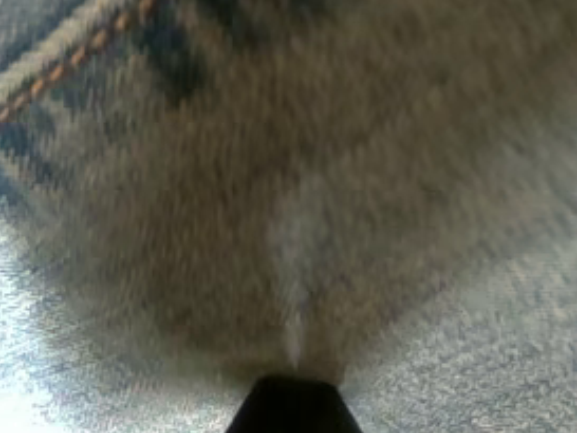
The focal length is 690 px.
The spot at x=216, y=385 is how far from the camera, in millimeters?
95
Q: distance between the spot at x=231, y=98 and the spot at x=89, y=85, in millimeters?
15
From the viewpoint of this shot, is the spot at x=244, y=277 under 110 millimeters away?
Yes
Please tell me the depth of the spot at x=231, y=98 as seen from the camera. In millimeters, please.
72
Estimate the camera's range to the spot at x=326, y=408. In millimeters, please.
82
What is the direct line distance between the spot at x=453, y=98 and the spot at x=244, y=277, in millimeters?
33
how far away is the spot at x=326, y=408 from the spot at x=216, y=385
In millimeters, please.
19
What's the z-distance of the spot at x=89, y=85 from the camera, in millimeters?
71
